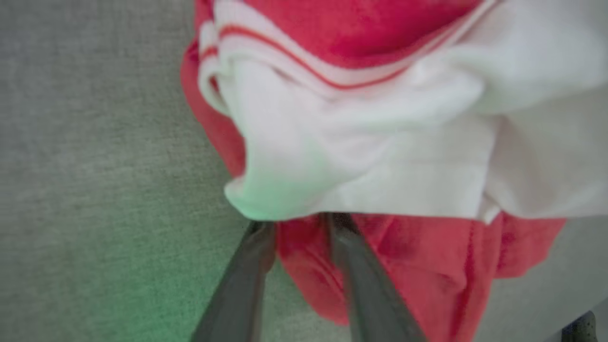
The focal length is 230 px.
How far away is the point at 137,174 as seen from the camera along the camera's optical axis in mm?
84

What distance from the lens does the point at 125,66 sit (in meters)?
0.081

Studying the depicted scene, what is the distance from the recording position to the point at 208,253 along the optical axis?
91mm

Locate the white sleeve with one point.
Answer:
(361,157)

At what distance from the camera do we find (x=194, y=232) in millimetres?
89

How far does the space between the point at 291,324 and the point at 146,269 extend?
6.9 centimetres

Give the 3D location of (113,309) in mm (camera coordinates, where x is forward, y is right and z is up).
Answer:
(85, -72, -55)

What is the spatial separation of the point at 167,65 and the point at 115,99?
0.022 meters

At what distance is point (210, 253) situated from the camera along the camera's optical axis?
91mm

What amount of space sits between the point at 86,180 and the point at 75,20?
2.27 inches

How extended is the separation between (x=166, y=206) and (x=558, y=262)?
0.231 m

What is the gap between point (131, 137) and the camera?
8.2 centimetres

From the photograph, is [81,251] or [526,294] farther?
[526,294]

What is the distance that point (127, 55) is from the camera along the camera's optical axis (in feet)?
0.267

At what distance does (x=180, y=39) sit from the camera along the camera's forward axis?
85 millimetres

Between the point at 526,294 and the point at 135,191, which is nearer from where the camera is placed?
the point at 135,191

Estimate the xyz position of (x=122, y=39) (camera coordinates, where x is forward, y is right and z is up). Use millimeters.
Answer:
(81, -65, 46)
